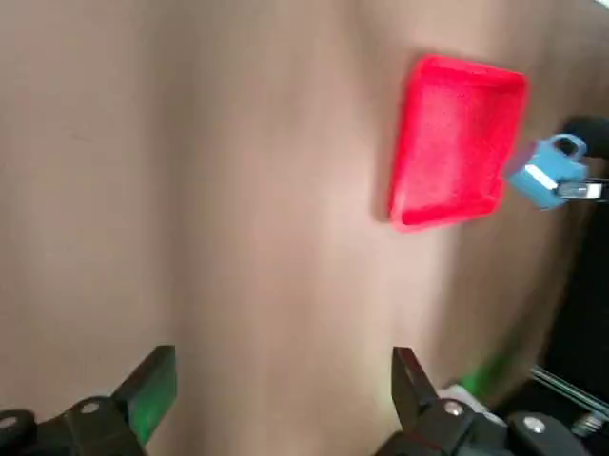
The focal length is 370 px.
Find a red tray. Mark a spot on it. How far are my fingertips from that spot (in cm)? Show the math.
Where the fingertips would meet: at (286, 352), depth ≈ 15.6 cm
Red tray: at (463, 106), depth ≈ 63.5 cm
Ahead = object depth - fingertip depth = 63.5 - 15.6 = 47.9 cm
Right of the fingertips ≈ 28.1 cm
Down from the fingertips ≈ -27.0 cm
Total distance = √(ahead² + right² + down²) = √(47.9² + 28.1² + (-27.0)²) = 61.7 cm
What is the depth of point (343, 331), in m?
0.623
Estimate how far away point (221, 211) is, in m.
0.425
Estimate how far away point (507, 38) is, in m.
0.653
